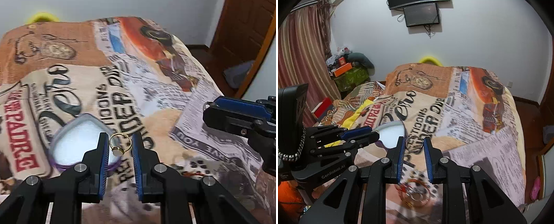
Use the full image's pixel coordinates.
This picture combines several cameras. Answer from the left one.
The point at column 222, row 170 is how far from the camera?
The depth of the point at column 222, row 170 is 21.3 centimetres.
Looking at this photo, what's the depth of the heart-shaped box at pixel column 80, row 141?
The heart-shaped box at pixel column 80, row 141 is at a depth of 22.2 centimetres.
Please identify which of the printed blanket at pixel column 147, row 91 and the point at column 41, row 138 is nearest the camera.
In the depth comparison of the printed blanket at pixel column 147, row 91 and the point at column 41, row 138, the closer one is the point at column 41, row 138.
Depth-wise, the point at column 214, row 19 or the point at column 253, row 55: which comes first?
Comparing the point at column 214, row 19 and the point at column 253, row 55, the smaller distance from the camera belongs to the point at column 253, row 55.
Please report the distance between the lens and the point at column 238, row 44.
From the viewpoint of this photo, the point at column 238, row 44 is 154.4 centimetres away.
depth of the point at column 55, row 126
The estimated depth of the point at column 55, row 126 from the camera is 24.4 centimetres.
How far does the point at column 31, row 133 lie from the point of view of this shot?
The distance between the camera and the point at column 31, row 133 comes out to 22.0 centimetres.
